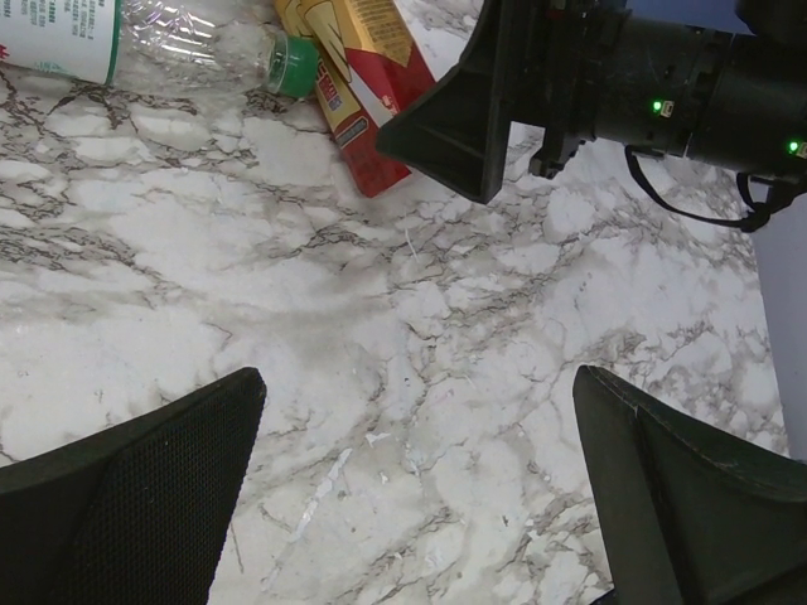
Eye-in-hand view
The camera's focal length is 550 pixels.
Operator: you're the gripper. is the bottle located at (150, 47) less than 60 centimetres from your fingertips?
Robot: Yep.
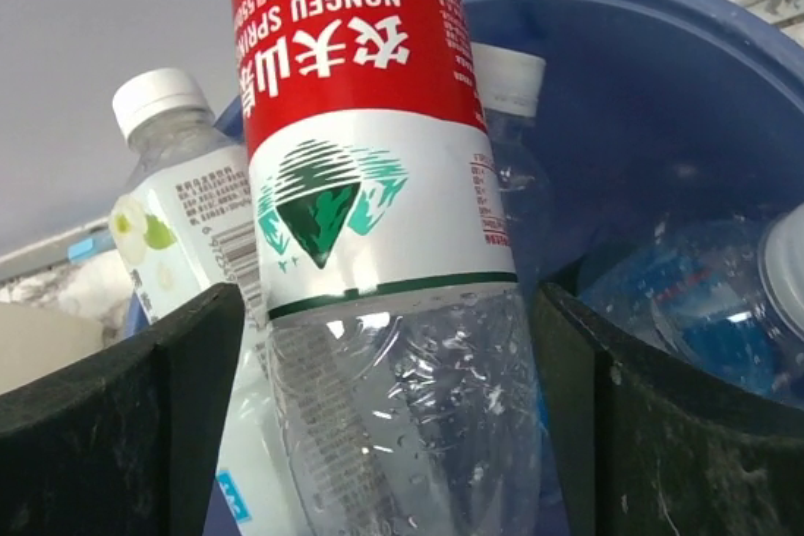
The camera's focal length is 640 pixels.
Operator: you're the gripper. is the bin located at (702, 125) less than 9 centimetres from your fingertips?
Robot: Nope.
